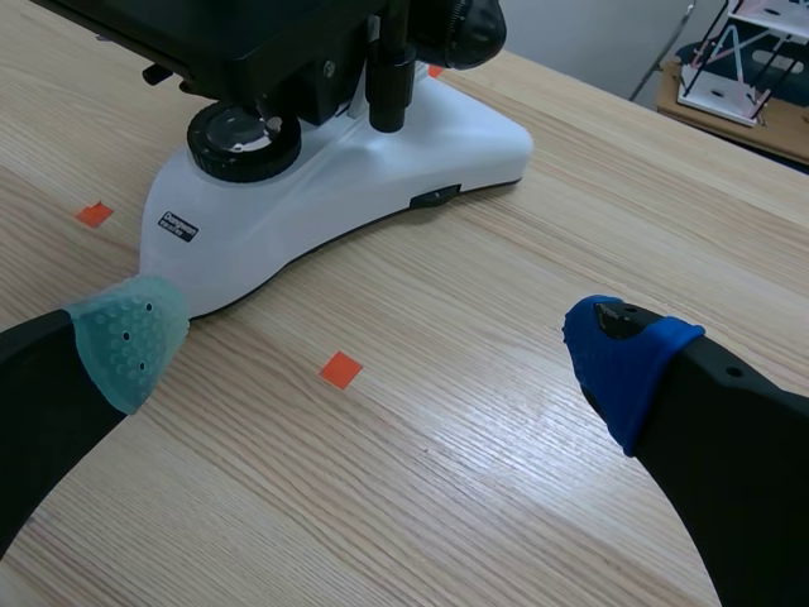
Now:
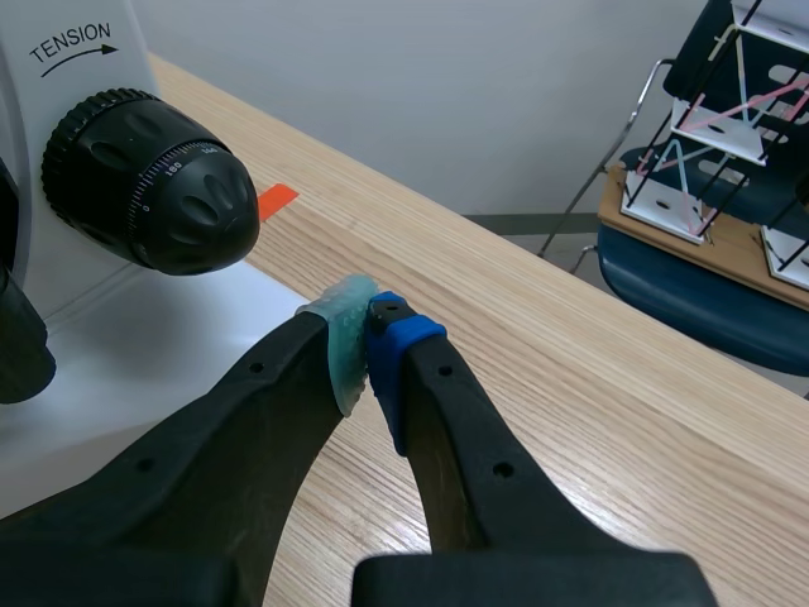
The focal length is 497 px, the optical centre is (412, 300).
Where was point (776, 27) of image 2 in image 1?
out of view
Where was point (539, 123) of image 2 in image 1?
[594, 26]
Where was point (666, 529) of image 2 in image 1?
[736, 256]
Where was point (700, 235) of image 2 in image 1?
[753, 118]
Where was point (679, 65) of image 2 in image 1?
out of view
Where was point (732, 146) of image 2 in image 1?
[788, 26]
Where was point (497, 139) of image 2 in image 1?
[554, 46]
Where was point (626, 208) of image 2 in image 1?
[682, 97]
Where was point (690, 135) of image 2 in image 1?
[747, 19]
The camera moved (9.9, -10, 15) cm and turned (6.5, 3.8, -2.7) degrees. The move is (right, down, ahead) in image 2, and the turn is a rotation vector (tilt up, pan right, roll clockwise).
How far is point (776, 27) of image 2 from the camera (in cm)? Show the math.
Same point in image 1: out of view, so can't triangulate
Depth ≈ 75.5 cm
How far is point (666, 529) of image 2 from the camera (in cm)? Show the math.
Same point in image 1: (736, 256)
Lens distortion: small
Without the rotation = (736, 256) rotated by (-6.5, -3.8, 2.7) degrees = (691, 327)
Disparity in y = 327 - 529 = -202 px
Pixels from centre = 327 - 300 = 27 px
Depth = (focal length × move down - pixels from centre × move ahead) / disparity = (497 × (-10) - 27 × 15) / (-202) = (-4970 - 405) / (-202) = -5375 / (-202) = 26.6 cm
